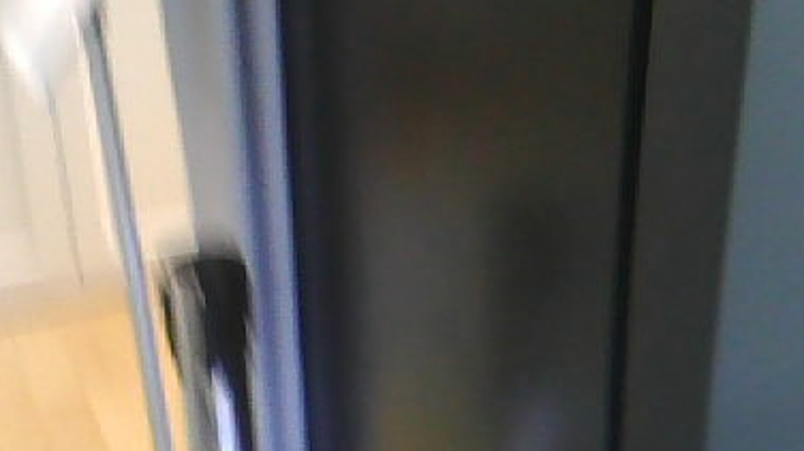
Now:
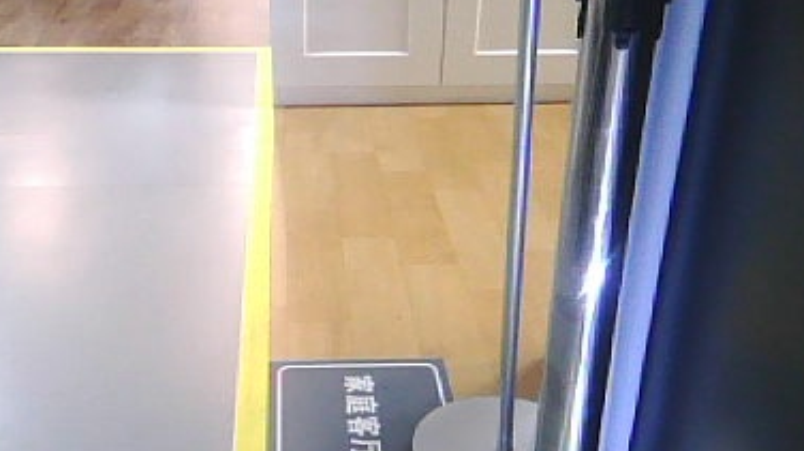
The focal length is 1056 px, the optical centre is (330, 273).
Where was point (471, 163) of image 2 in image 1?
[124, 377]
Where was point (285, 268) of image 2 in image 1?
out of view
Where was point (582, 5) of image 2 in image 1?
[176, 358]
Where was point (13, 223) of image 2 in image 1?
out of view
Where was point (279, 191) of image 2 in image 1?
out of view
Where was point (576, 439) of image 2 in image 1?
out of view
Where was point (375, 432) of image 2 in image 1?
out of view
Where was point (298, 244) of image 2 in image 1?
out of view
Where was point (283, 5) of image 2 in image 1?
out of view
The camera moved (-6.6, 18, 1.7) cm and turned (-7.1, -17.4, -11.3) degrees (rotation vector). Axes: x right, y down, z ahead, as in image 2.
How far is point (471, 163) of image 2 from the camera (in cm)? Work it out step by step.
Match in image 1: (124, 377)
Lens distortion: small
Corrected for the turn = (124, 377) rotated by (7.1, 17.4, 11.3) degrees = (443, 235)
Shift in y = 235 − 163 = 72 px
Pixels from centre = 235 − 273 = -38 px
Depth = (focal length × move down − pixels from centre × move ahead) / shift = (1056 × 18 − (-38) × 1.7) / 72 = (19008 − (-64.6)) / 72 = 19072.6 / 72 = 264.9 cm
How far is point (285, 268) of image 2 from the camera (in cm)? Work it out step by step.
Match in image 1: out of view, so can't triangulate
Depth ≈ 215.9 cm
